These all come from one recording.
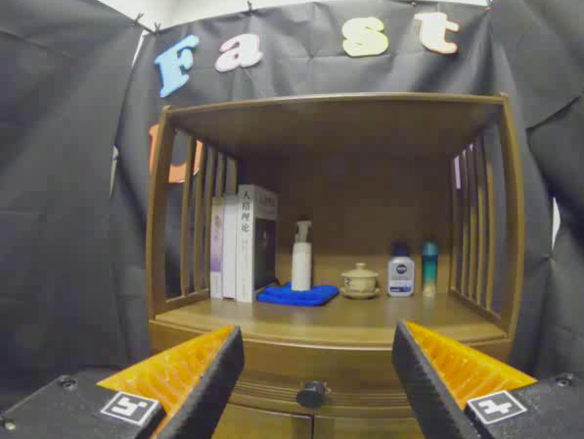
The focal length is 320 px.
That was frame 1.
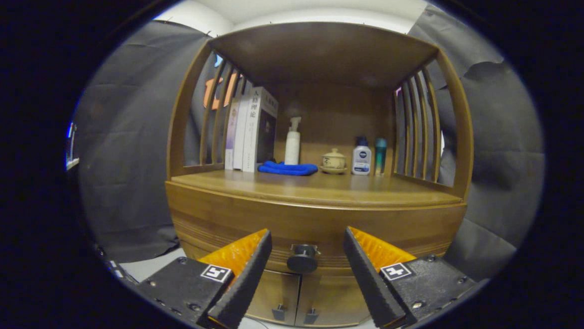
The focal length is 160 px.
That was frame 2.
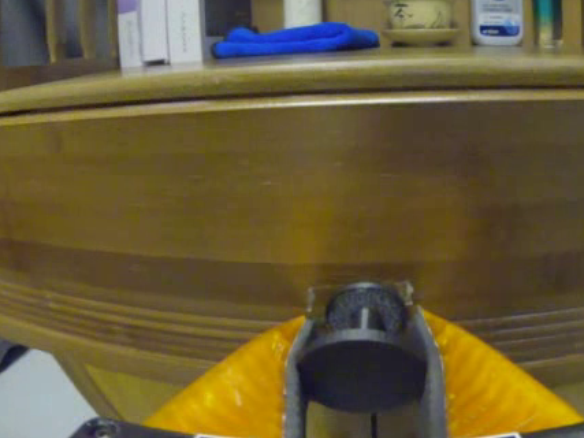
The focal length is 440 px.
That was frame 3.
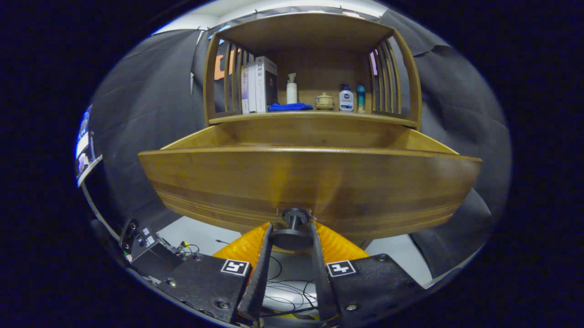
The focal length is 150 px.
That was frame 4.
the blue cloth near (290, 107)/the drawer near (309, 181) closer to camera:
the drawer
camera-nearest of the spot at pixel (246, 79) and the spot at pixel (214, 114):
the spot at pixel (214, 114)
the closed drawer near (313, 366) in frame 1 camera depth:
36.7 centimetres
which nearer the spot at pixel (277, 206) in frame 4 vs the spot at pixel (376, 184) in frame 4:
the spot at pixel (376, 184) in frame 4
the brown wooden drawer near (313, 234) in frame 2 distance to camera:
18.2 centimetres
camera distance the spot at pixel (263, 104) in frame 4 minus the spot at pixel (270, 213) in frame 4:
33.0 centimetres
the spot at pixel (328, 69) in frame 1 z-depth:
112.0 centimetres
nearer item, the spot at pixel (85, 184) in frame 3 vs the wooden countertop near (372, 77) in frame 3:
the wooden countertop near (372, 77) in frame 3
